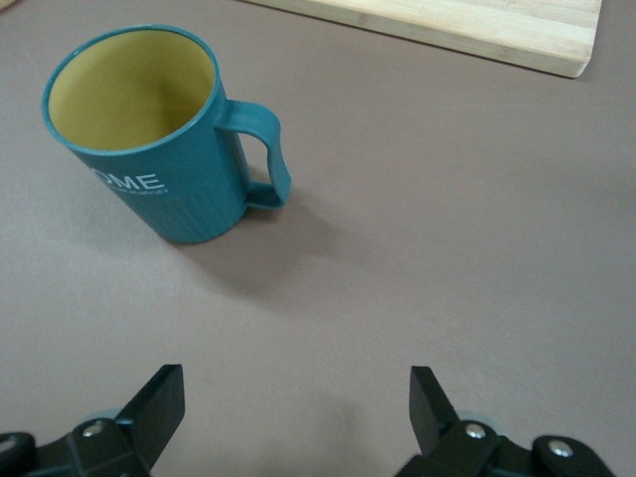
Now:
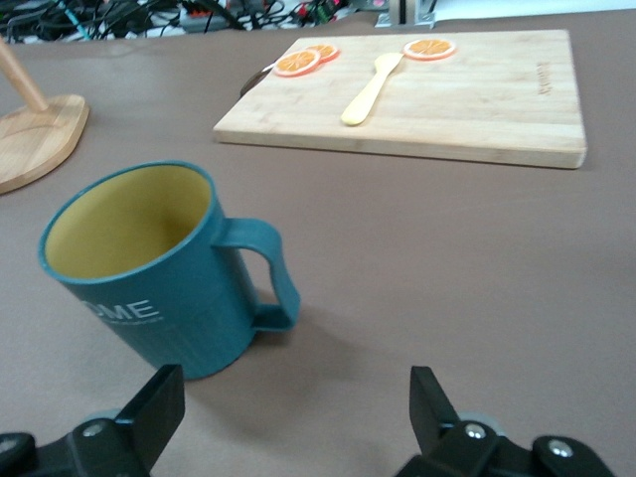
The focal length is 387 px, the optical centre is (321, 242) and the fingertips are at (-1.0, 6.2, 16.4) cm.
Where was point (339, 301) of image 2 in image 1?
[326, 186]
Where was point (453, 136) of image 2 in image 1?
[463, 24]
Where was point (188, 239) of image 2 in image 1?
[193, 121]
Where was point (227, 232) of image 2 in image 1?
[229, 115]
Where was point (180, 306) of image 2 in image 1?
[183, 182]
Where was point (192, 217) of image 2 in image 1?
[191, 89]
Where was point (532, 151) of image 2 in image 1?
[537, 53]
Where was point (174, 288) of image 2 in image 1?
[179, 166]
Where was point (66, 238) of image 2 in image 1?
[66, 100]
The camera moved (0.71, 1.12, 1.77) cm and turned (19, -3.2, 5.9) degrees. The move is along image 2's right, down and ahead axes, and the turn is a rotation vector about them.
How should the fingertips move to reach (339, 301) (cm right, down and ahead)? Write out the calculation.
In image 1: (326, 186)
Lens distortion: small
Corrected for the turn = (326, 186) rotated by (-19, 3.2, -5.9) degrees = (349, 314)
Parallax in y = 314 - 301 = 13 px
Pixels from centre = 314 - 242 = 72 px
Depth = (focal length * move down - pixels from centre * move ahead) / parallax = (387 * 1.12 - 72 * 1.77) / 13 = (433.44 - 127.44) / 13 = 306 / 13 = 23.5 cm
Right of the camera = (x - centre x) * depth / focal length = (339 - 321) * 23.5 / 387 = 1.1 cm
Down from the camera = (y - centre y) * depth / focal length = (301 - 242) * 23.5 / 387 = 3.6 cm
Offset = (right, down, depth) - fingertips = (1.1, 3.6, 23.5) - (-1.0, 6.2, 16.4) = (2.1, -2.6, 7.1) cm
Would the fingertips close on that exact spot? no
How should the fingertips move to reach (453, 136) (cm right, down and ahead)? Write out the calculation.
In image 1: (463, 24)
Lens distortion: small, but the parallax is too slight for a reliable depth
Estimated depth: about 31.9 cm
Right of the camera = (x - centre x) * depth / focal length = (453 - 321) * 31.9 / 387 = 10.9 cm
Down from the camera = (y - centre y) * depth / focal length = (136 - 242) * 31.9 / 387 = -8.7 cm
Offset = (right, down, depth) - fingertips = (10.9, -8.7, 31.9) - (-1.0, 6.2, 16.4) = (11.9, -14.9, 15.5) cm
Would the fingertips close on that exact spot? no
